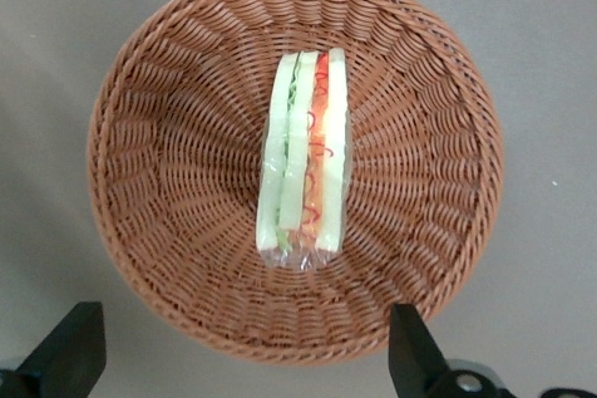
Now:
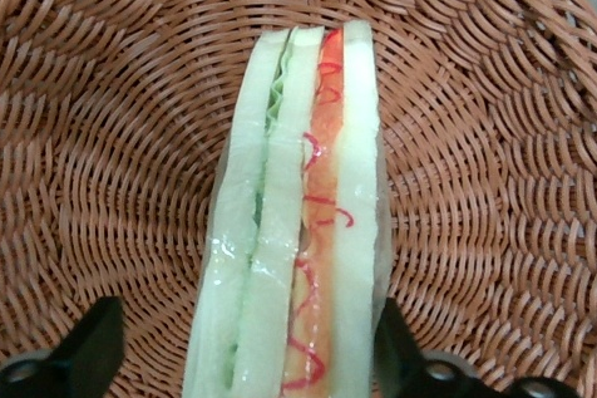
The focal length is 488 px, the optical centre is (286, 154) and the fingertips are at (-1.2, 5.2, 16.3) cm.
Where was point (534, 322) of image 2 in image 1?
[444, 219]
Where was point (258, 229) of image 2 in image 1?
[287, 157]
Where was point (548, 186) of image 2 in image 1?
[449, 139]
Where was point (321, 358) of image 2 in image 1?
[317, 212]
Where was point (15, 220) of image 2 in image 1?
[137, 168]
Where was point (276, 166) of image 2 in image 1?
[294, 128]
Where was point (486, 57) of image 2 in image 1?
[411, 66]
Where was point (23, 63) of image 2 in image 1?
[148, 76]
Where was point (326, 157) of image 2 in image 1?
[319, 123]
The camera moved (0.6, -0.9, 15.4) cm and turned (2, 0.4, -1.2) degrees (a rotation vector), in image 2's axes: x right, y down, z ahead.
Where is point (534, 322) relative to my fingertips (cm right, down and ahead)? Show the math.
In image 1: (444, 219)
Lens distortion: small
Without the rotation = (444, 219) rotated by (-2, -0.4, 1.2) degrees = (440, 240)
Disparity in x = 440 - 534 = -94 px
Pixels from centre = 440 - 286 = 154 px
Depth = (focal length · move right - pixels from centre · move ahead) / disparity = (488 · 0.6 - 154 · 15.4) / (-94) = (292.8 - 2371.6) / (-94) = -2078.8 / (-94) = 22.1 cm
Right of the camera = (x - centre x) · depth / focal length = (534 - 286) · 22.1 / 488 = 11.2 cm
Down from the camera = (y - centre y) · depth / focal length = (322 - 154) · 22.1 / 488 = 7.6 cm
From the fingertips = (right, down, depth) - fingertips = (11.2, 7.6, 22.1) - (-1.2, 5.2, 16.3) = (12.4, 2.4, 5.8) cm
Would the fingertips close on that exact spot? no
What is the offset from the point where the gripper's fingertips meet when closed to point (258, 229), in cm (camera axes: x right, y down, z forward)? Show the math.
In image 1: (287, 157)
Lens distortion: small
Without the rotation = (287, 157) rotated by (-2, -0.4, 1.2) degrees = (283, 174)
Disparity in y = 174 - 229 = -55 px
Pixels from centre = 174 - 154 = 20 px
Depth = (focal length · move down - pixels from centre · move ahead) / disparity = (488 · (-0.9) - 20 · 15.4) / (-55) = (-439.2 - 308) / (-55) = -747.2 / (-55) = 13.6 cm
Right of the camera = (x - centre x) · depth / focal length = (258 - 286) · 13.6 / 488 = -0.8 cm
Down from the camera = (y - centre y) · depth / focal length = (229 - 154) · 13.6 / 488 = 2.1 cm
From the fingertips = (right, down, depth) - fingertips = (-0.8, 2.1, 13.6) - (-1.2, 5.2, 16.3) = (0.4, -3.1, -2.7) cm
Would the fingertips close on that exact spot? no
